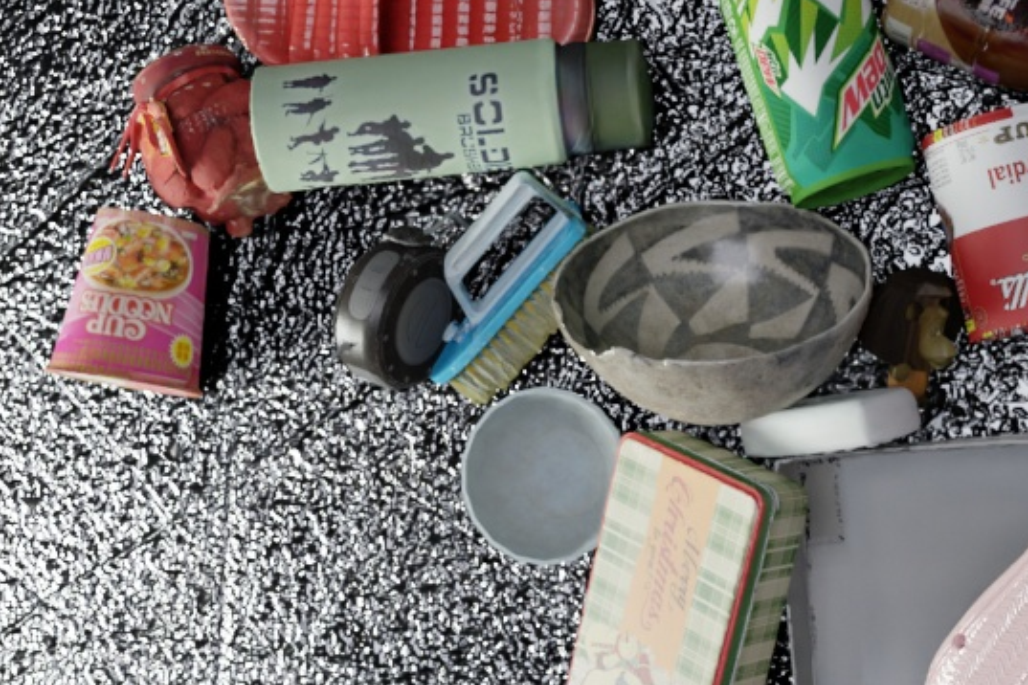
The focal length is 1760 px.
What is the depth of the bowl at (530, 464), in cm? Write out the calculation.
Edges: (540, 387), (540, 564)
True span across the view ≈ 10.7 cm
Span in the image = 564 − 387 = 177 px
Depth = focal length × true span ÷ span in the image = 1760 × 10.7 ÷ 177 = 106.4 cm
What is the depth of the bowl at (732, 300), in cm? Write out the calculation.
Edges: (554, 304), (870, 304)
True span across the view ≈ 17.9 cm
Span in the image = 870 − 554 = 316 px
Depth = focal length × true span ÷ span in the image = 1760 × 17.9 ÷ 316 = 99.7 cm
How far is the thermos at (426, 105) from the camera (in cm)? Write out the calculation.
Edges: (250, 133), (649, 92)
True span across the view ≈ 24.0 cm
Span in the image = √((649 − 250)² + (133 − 92)²) = 401 px
Depth = focal length × true span ÷ span in the image = 1760 × 24.0 ÷ 401 = 105.3 cm
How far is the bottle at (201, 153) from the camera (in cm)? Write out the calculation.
Edges: (177, 49), (245, 237)
True span across the view ≈ 12.6 cm
Span in the image = √((245 − 177)² + (237 − 49)²) = 200 px
Depth = focal length × true span ÷ span in the image = 1760 × 12.6 ÷ 200 = 110.9 cm
